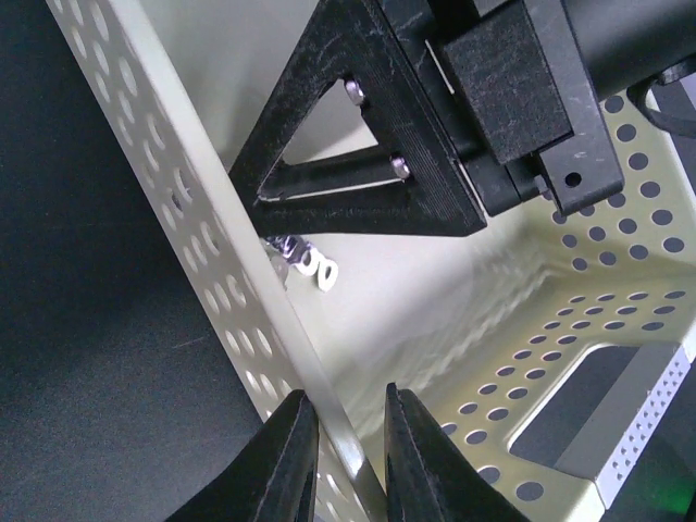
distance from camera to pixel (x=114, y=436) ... 5.9 in.
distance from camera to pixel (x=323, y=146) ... 7.5 in.
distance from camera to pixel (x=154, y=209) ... 5.7 in.
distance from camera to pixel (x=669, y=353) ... 6.4 in.
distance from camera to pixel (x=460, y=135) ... 3.7 in.
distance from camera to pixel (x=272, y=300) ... 3.2 in.
